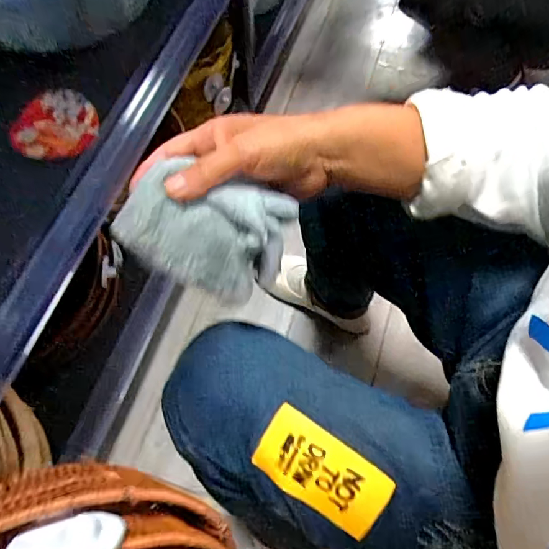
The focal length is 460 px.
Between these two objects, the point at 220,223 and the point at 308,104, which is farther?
the point at 308,104

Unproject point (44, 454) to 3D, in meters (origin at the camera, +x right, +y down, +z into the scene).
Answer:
(-0.273, 0.213, 0.547)

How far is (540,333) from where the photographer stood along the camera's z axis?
244 mm

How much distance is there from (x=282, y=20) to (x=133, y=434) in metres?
0.990

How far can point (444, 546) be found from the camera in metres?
0.304

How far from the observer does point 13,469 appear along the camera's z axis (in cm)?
50.7

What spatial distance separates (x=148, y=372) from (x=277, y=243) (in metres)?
0.544

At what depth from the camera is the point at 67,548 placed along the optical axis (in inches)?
8.82

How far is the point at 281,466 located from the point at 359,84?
3.933 ft

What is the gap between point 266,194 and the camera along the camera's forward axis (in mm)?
320

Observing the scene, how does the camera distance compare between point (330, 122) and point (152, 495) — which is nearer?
point (152, 495)

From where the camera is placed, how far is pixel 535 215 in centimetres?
34.5

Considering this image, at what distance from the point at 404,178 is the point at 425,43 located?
96.4 centimetres

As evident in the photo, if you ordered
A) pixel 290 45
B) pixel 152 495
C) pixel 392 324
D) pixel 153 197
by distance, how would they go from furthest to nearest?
1. pixel 290 45
2. pixel 392 324
3. pixel 153 197
4. pixel 152 495

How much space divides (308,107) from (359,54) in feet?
0.727

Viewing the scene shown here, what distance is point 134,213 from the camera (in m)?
0.302

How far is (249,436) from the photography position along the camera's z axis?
1.191ft

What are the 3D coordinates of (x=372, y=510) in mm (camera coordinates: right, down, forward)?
(68, 164, 319)

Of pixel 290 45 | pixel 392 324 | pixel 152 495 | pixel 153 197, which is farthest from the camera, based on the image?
pixel 290 45

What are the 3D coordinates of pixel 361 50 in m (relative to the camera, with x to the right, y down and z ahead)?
(0.245, -0.629, 1.296)

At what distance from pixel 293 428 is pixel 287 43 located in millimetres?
1124

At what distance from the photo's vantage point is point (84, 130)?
0.537 m

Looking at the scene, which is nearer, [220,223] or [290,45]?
[220,223]
